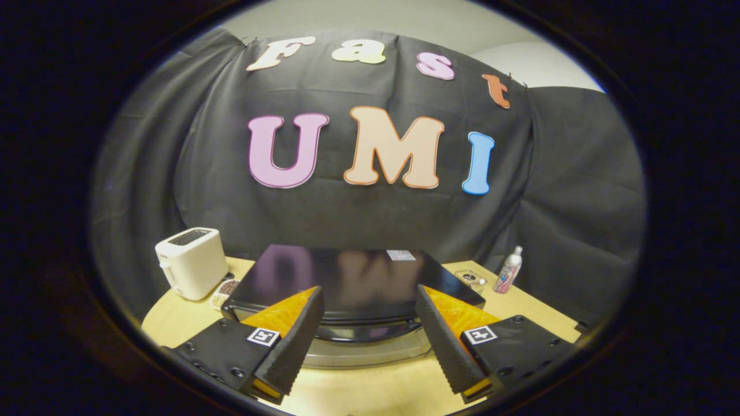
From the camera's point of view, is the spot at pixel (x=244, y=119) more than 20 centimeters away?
Yes.

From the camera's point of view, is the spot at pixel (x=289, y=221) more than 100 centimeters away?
No.

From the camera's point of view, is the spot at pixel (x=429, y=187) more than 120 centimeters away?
No.

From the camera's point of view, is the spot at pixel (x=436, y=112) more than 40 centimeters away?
Yes.

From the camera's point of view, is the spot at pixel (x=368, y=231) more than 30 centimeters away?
Yes.

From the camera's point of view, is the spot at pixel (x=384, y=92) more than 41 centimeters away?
Yes.

